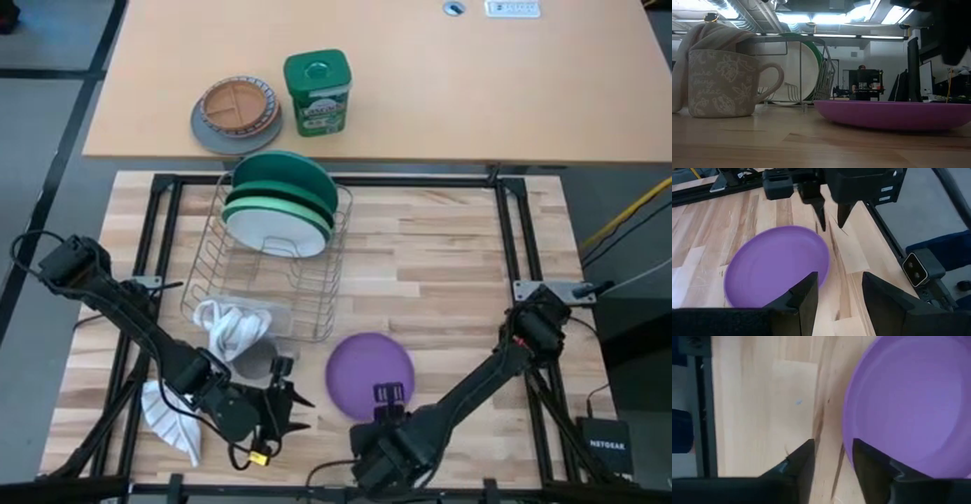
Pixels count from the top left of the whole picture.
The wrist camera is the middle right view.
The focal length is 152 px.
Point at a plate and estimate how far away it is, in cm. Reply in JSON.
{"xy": [777, 270], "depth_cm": 29.0}
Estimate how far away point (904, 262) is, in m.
0.249
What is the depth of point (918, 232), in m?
1.186
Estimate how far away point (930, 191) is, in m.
1.469
